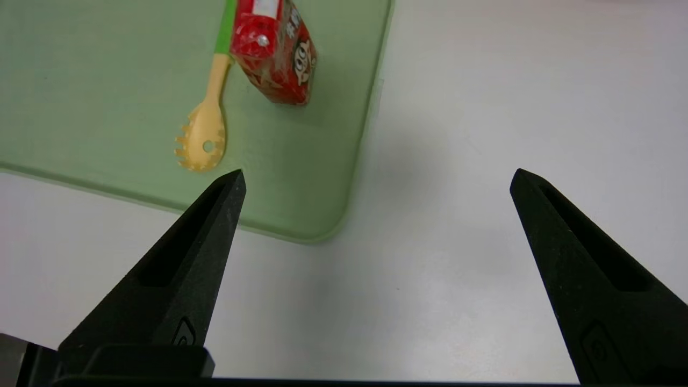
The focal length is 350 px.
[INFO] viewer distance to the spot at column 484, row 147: 26.3 centimetres.
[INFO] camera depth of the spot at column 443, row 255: 26.1 centimetres.
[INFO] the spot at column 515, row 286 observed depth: 25.2 centimetres.
